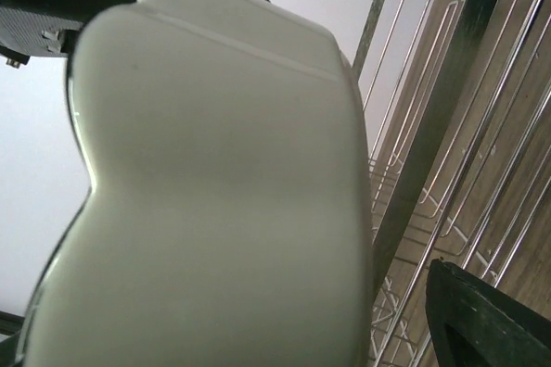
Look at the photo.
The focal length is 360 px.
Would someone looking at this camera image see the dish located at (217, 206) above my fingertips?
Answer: yes
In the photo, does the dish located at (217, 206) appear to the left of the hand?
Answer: yes
